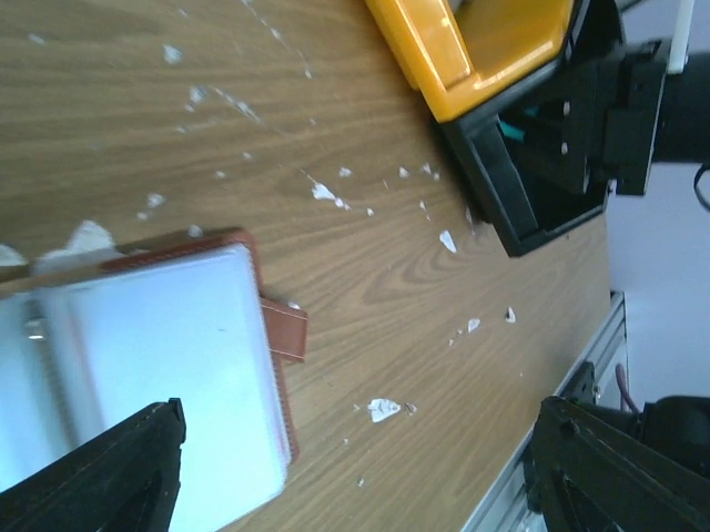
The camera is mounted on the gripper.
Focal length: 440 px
<question>Depth check: which is nearer the camera, the spot at 121,330 or the spot at 429,17?</question>
<answer>spot at 121,330</answer>
<question>Depth check: which is nearer the camera, the spot at 585,512 or the spot at 322,73?</question>
<answer>spot at 585,512</answer>
<question>Depth check: which is nearer the camera, the spot at 350,343 or the spot at 614,459?</question>
<answer>spot at 614,459</answer>
<question>Could you estimate how far the spot at 571,131 is from the camera, in cm?</question>
<answer>23.0</answer>
<question>Measure the straight-line distance from the spot at 585,512 to the spot at 121,330. Give it in cm.</question>
<answer>12.5</answer>
